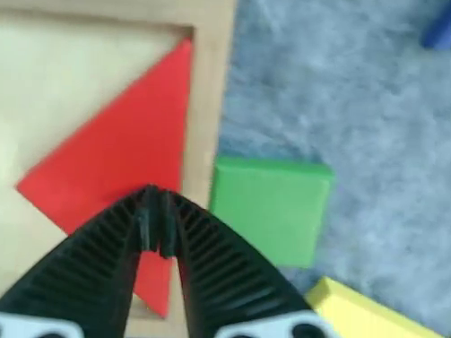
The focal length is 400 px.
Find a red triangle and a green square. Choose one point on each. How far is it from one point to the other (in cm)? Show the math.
Red triangle: at (128, 149), depth ≈ 11.5 cm
Green square: at (272, 201), depth ≈ 12.0 cm
Gap across the image ≈ 4.5 cm
Depth gap = 12.0 - 11.5 = 0.5 cm
Straight-line distance = √(gap across the image² + depth gap²) = √(4.5² + 0.5²) = 4.5 cm
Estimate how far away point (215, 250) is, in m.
0.092
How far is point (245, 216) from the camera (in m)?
0.122
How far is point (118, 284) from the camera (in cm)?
8.7
